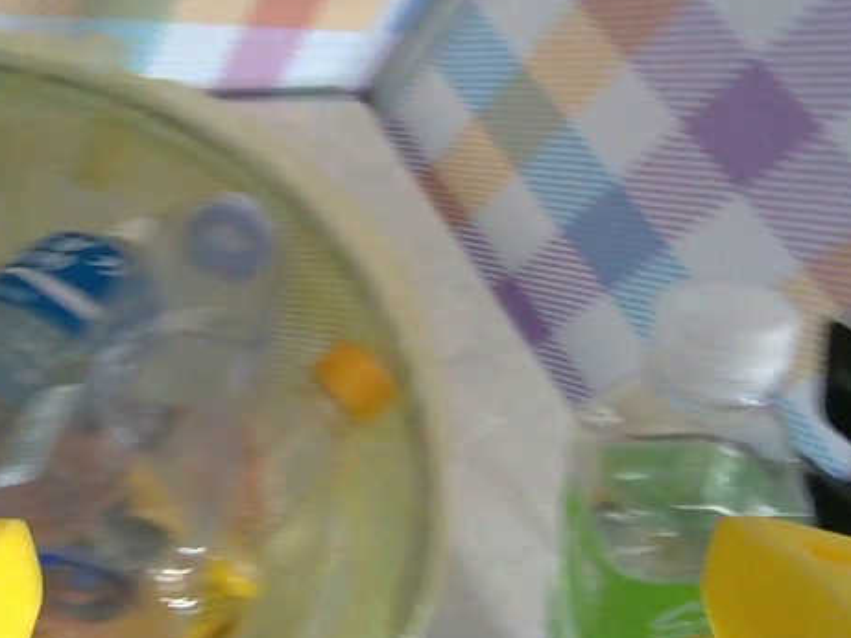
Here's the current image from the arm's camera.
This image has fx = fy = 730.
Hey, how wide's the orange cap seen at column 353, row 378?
Around 30 millimetres
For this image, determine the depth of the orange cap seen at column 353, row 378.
Around 263 millimetres
